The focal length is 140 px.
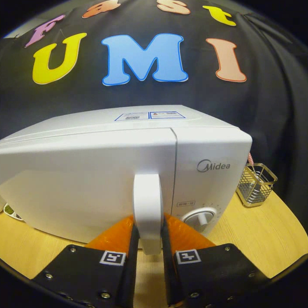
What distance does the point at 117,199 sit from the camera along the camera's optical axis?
11.9 centimetres

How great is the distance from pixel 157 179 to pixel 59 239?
273 millimetres

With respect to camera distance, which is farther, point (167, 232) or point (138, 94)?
point (138, 94)

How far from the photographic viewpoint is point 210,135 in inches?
3.96

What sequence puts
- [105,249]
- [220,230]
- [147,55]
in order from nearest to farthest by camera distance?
[105,249]
[220,230]
[147,55]

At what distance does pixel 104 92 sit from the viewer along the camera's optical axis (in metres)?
0.50

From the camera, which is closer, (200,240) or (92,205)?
(200,240)

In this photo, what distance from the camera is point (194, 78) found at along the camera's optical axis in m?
0.47

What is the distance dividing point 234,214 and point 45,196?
364mm

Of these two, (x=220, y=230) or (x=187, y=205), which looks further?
(x=220, y=230)

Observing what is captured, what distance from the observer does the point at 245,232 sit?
21.3cm

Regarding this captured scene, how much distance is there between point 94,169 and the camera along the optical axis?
10.4cm

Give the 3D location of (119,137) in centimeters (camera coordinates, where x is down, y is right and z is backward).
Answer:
(-1.4, -2.4, -9.9)

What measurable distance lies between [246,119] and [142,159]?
1.988 ft

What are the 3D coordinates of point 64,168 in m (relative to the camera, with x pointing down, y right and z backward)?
(0.013, -0.075, -0.102)

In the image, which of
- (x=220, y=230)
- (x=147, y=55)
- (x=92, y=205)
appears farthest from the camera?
(x=147, y=55)

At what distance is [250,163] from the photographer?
305mm

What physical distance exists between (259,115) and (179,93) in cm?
37.6

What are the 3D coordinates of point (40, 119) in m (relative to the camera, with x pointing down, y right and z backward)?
(-0.195, -0.539, -0.498)

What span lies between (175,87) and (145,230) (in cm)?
54.8

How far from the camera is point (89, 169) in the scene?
10.3 centimetres

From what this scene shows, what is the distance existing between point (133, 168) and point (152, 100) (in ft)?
1.59

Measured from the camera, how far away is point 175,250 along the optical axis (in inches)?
2.81
